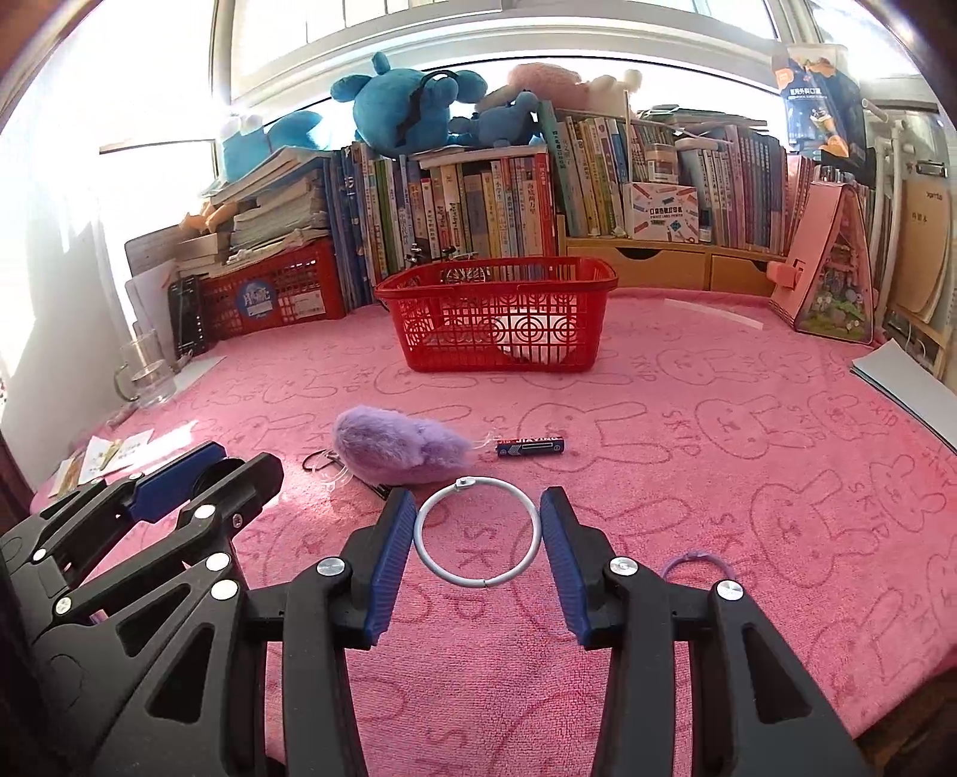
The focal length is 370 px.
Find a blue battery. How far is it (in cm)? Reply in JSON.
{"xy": [530, 446], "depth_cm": 22.6}
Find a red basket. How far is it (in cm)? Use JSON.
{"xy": [500, 314], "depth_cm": 29.6}
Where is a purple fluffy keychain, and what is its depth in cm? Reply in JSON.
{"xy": [398, 449], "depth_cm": 16.5}
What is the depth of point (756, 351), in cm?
32.6
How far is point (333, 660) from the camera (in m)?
0.050
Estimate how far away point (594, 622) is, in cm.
6.5
